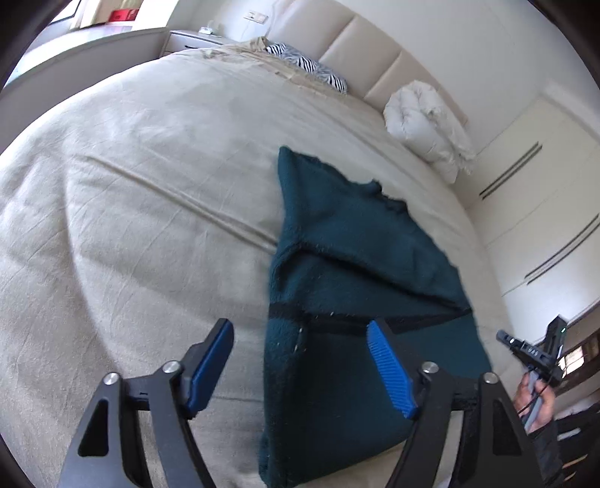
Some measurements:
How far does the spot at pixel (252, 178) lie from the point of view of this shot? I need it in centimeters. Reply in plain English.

The depth is 23.9 centimetres.

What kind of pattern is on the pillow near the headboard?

Zebra-like dark and light stripes

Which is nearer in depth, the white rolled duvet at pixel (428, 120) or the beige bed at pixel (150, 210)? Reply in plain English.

The beige bed.

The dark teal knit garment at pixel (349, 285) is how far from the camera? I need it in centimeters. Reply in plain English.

22.9 centimetres or so.

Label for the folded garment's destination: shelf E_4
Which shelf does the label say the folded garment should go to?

Shelf E_4

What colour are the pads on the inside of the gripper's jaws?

The pads are bright blue.

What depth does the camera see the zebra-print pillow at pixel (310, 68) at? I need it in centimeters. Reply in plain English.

Approximately 103.8 centimetres.

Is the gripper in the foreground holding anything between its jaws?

No, nothing

